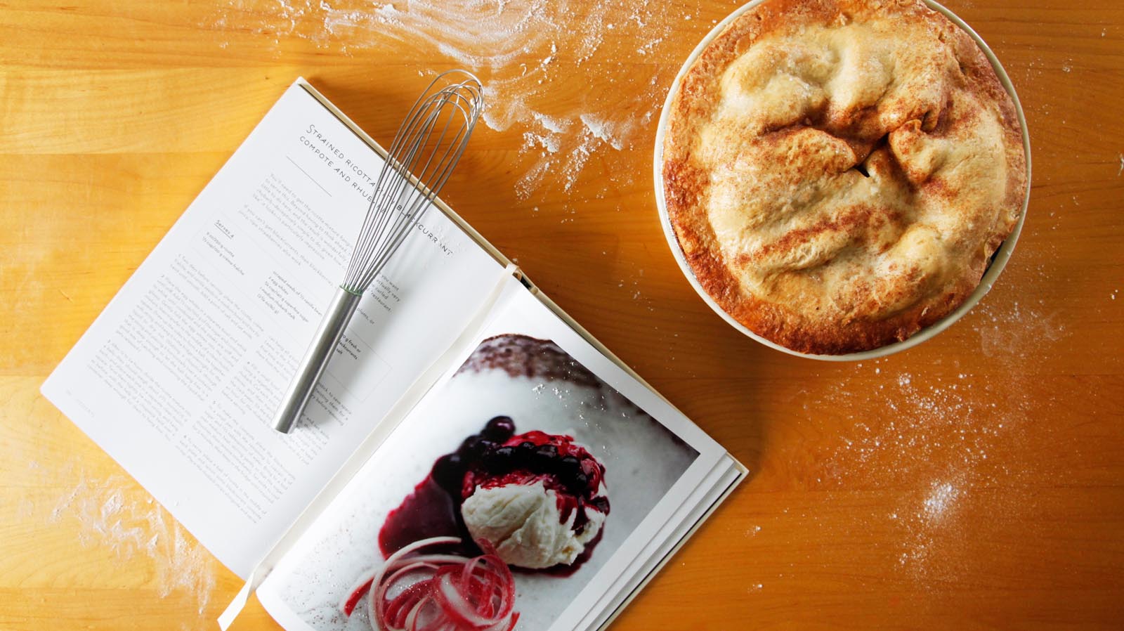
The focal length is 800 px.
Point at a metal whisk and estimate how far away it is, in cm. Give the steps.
Position in the image: (391, 211)
Edges: (280, 431), (469, 73)
Apparent span = sqrt((469 - 280)^2 + (431 - 73)^2) = 405 px
Physical span ≈ 25.0 cm
Distance = focal length * physical span / apparent span = 800 * 25.0 / 405 = 49.4 cm
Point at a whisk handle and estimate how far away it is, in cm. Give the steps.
Position in the image: (315, 360)
Edges: (279, 431), (350, 292)
Apparent span = sqrt((350 - 279)^2 + (431 - 292)^2) = 156 px
Physical span ≈ 9.3 cm
Distance = focal length * physical span / apparent span = 800 * 9.3 / 156 = 47.7 cm
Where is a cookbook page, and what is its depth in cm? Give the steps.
Position in the image: (258, 329)
Edges: (147, 488), (380, 157)
Apparent span = sqrt((380 - 147)^2 + (488 - 157)^2) = 405 px
Physical span ≈ 25.5 cm
Distance = focal length * physical span / apparent span = 800 * 25.5 / 405 = 50.4 cm
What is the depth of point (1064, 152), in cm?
48.1
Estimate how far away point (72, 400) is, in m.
0.512
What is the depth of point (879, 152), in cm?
39.4
